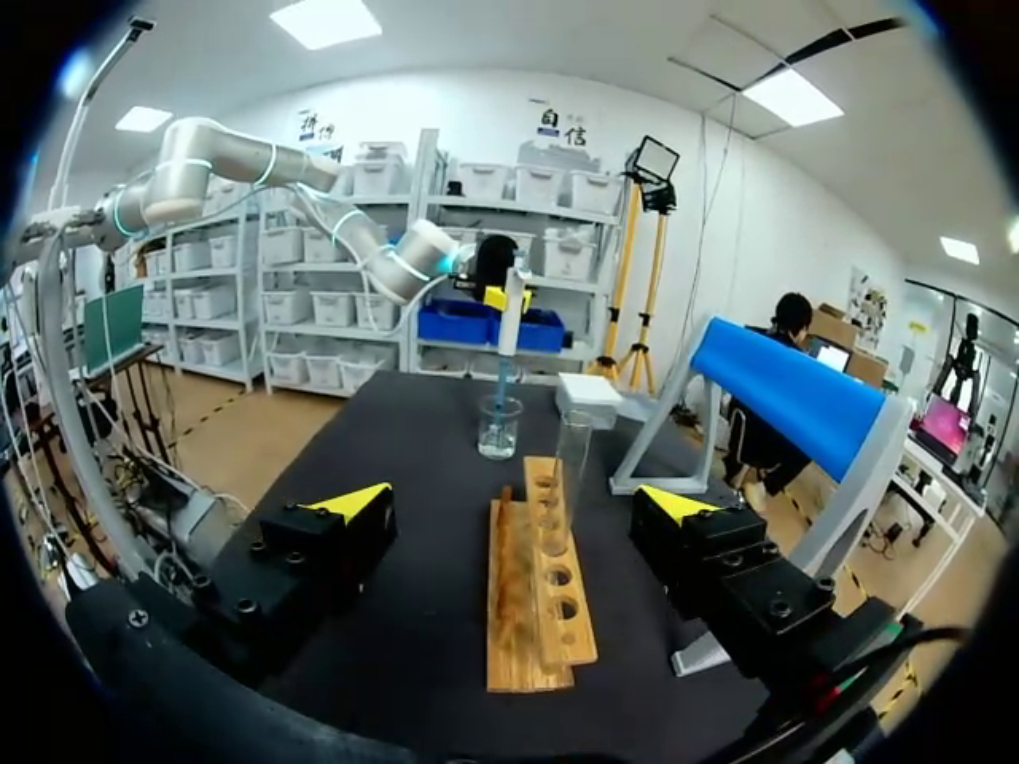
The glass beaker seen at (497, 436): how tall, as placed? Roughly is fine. 79mm
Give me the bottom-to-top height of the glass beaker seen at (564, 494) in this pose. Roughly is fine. 203mm
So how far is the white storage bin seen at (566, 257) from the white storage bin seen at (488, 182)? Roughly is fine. 642mm
